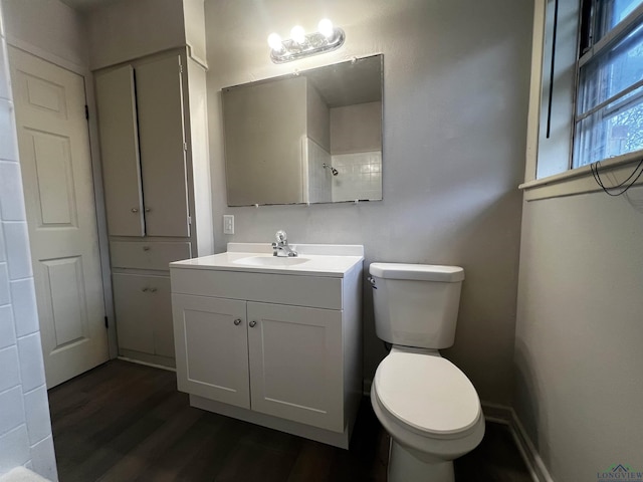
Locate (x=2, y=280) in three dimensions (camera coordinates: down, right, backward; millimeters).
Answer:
(89, -718, -594)

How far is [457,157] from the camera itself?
129cm

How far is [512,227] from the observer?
1.25m

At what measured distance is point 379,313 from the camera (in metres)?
1.28

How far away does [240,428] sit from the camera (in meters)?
1.31

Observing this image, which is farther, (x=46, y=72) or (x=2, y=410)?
(x=46, y=72)

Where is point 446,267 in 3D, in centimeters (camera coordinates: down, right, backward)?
(13, 59, -124)

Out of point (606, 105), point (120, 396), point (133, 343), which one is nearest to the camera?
point (606, 105)

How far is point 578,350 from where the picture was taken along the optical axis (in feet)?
2.68

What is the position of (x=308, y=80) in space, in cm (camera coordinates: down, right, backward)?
(-90, -7, -148)

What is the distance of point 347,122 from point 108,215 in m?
1.76

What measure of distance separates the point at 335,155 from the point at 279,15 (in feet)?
2.84

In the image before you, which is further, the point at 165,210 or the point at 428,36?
the point at 165,210

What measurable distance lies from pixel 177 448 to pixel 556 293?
1692 millimetres

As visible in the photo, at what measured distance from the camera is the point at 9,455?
61cm

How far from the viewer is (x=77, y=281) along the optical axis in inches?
68.7

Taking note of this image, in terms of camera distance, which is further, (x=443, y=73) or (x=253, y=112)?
(x=253, y=112)

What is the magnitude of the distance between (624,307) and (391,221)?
2.91 feet

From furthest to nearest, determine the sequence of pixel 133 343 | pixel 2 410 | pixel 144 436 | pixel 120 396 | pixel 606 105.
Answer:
pixel 133 343, pixel 120 396, pixel 144 436, pixel 606 105, pixel 2 410

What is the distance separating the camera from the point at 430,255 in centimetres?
136

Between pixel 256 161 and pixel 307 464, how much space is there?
1.57m

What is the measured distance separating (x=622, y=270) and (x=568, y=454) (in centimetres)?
64

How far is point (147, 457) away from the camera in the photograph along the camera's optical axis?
1.15m
